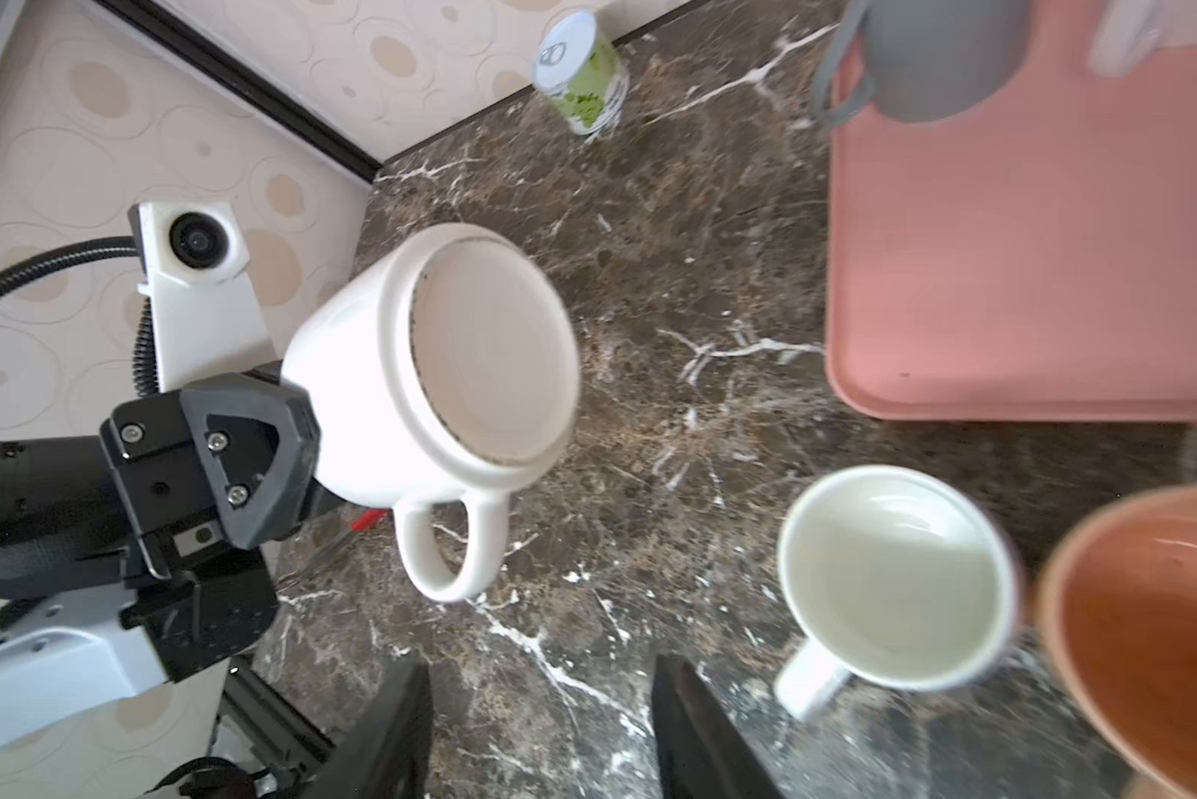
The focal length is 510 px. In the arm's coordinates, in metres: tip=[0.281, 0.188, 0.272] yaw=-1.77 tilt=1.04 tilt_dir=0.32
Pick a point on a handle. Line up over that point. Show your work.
Handle: pixel (433, 580)
Where the gripper would land: (806, 640)
Gap right in the image ≈ -0.080 m
Gap up in the image ≈ 0.021 m
Image right, in the arm's axes = (cos(yaw), sin(yaw)) = (cos(-1.77), sin(-1.77)) = (-0.198, -0.980)
Image up, in the arm's axes = (-sin(yaw), cos(yaw)) = (0.980, -0.198)
Move = gap right × image right + gap up × image up = -0.080 × (-0.198, -0.980) + 0.021 × (0.980, -0.198) = (0.036, 0.074) m
New position = tip + move = (0.281, 0.188) + (0.036, 0.074) = (0.317, 0.262) m
Length of the move = √(0.036² + 0.074²) = 0.082 m
Lined up before moving (within 0.02 m)? 0.082 ≥ 0.02, so no
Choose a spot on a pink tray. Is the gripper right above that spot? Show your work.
Pink tray: pixel (1051, 232)
Where the gripper would land: (806, 640)
Gap right in the image ≈ 0.135 m
Gap up in the image ≈ 0.181 m
Image right, in the arm's axes = (cos(yaw), sin(yaw)) = (cos(-1.77), sin(-1.77)) = (-0.198, -0.980)
Image up, in the arm's axes = (-sin(yaw), cos(yaw)) = (0.980, -0.198)
Move = gap right × image right + gap up × image up = 0.135 × (-0.198, -0.980) + 0.181 × (0.980, -0.198) = (0.151, -0.168) m
New position = tip + move = (0.281, 0.188) + (0.151, -0.168) = (0.432, 0.020) m
Length of the move = √(0.151² + (-0.168)²) = 0.226 m
Lined up (within 0.02 m)? 0.226 ≥ 0.02, so no
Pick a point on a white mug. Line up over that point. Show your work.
White mug: pixel (433, 362)
Where the gripper would land: (806, 640)
Gap right in the image ≈ -0.040 m
Gap up in the image ≈ 0.073 m
Image right, in the arm's axes = (cos(yaw), sin(yaw)) = (cos(-1.77), sin(-1.77)) = (-0.198, -0.980)
Image up, in the arm's axes = (-sin(yaw), cos(yaw)) = (0.980, -0.198)
Move = gap right × image right + gap up × image up = -0.040 × (-0.198, -0.980) + 0.073 × (0.980, -0.198) = (0.079, 0.025) m
New position = tip + move = (0.281, 0.188) + (0.079, 0.025) = (0.360, 0.213) m
Length of the move = √(0.079² + 0.025²) = 0.083 m
Lined up before moving (within 0.02 m)? 0.083 ≥ 0.02, so no
